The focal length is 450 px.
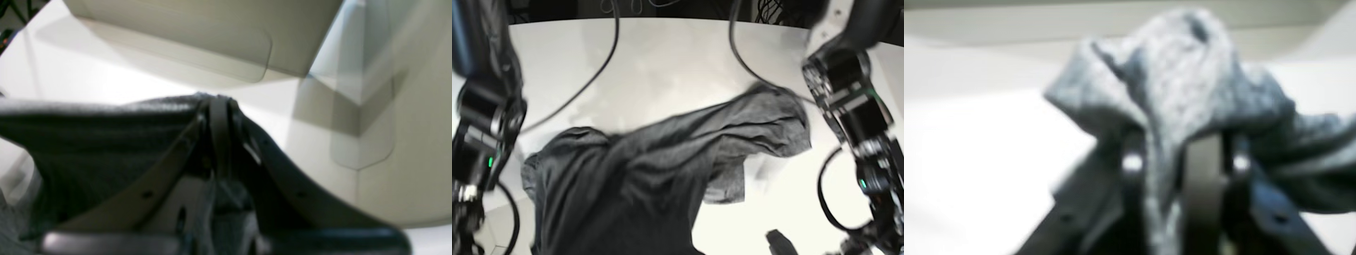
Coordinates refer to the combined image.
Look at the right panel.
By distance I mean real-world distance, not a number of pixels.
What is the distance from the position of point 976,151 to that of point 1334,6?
55.5cm

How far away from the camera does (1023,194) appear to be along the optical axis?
42.5cm

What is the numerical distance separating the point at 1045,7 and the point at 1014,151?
0.698 ft

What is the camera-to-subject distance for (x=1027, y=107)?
0.488 metres

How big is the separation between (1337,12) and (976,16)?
50.4cm

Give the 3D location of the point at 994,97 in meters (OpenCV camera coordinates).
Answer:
(-0.139, -0.030, 0.492)

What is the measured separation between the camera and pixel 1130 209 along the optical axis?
93 millimetres

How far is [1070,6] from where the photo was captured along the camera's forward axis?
1.929 feet

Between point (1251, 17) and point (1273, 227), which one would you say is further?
point (1251, 17)

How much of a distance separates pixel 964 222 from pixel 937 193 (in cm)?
3.9

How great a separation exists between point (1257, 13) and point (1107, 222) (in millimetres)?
608

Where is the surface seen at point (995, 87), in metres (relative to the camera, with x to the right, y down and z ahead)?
(-0.140, -0.040, 0.500)

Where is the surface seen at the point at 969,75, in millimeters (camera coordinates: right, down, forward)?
(-168, -53, 505)

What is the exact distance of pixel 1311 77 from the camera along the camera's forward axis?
0.579 meters

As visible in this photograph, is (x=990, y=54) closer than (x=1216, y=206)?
No

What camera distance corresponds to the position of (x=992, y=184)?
0.429 meters

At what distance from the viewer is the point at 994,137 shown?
18.16 inches

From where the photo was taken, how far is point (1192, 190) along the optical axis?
9.3cm

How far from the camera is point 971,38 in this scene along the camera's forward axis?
537mm

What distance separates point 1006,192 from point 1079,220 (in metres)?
0.357
